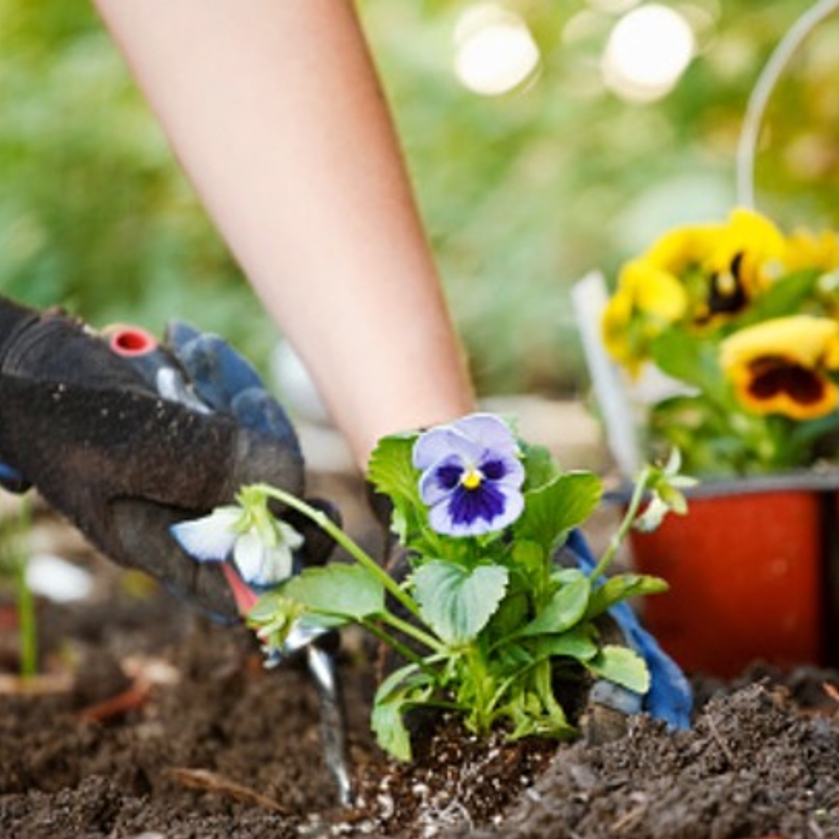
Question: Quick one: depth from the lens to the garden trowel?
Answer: around 1.20 m

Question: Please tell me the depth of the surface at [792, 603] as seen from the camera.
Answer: around 1.39 m

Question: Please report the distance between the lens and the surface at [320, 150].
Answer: around 1.23 m

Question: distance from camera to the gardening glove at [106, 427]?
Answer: around 1.19 m

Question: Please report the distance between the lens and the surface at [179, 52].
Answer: around 1.24 m

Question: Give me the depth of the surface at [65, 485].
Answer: around 1.20 m

